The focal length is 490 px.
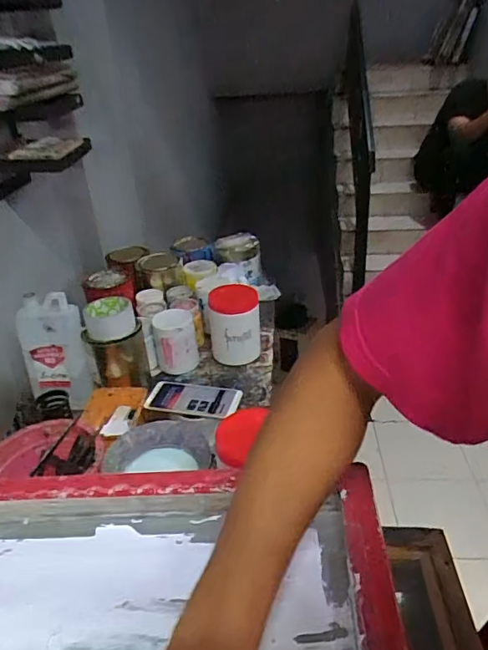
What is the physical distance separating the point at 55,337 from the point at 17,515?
0.41 m

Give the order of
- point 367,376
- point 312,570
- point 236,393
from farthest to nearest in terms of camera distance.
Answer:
point 236,393, point 312,570, point 367,376

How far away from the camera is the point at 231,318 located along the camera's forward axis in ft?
3.13

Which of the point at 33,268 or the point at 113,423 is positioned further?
the point at 33,268

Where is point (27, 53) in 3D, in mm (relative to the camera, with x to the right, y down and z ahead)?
(-344, -434, 777)

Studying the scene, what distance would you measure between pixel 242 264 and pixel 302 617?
927 mm

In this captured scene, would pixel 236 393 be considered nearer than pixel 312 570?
No

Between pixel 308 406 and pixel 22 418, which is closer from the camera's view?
pixel 308 406

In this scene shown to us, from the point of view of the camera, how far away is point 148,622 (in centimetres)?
38.5

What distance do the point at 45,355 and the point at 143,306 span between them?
268 mm

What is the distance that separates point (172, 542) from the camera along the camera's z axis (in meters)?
0.45

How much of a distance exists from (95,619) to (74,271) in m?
1.12

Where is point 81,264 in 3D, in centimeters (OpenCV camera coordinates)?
(-45.5, -17.0, 136.6)

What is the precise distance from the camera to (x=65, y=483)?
1.575ft

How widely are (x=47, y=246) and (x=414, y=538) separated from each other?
106.9 cm

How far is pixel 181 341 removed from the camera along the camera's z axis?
97.8cm

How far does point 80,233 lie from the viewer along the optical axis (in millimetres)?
1255

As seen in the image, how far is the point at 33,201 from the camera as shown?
103.8cm

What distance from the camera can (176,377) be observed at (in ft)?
3.32

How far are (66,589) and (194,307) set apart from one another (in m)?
0.70

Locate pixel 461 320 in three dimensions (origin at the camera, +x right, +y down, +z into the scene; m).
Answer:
(0.122, -0.003, 0.273)

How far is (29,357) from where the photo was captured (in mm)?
873

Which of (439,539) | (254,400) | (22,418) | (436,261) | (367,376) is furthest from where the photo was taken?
(254,400)
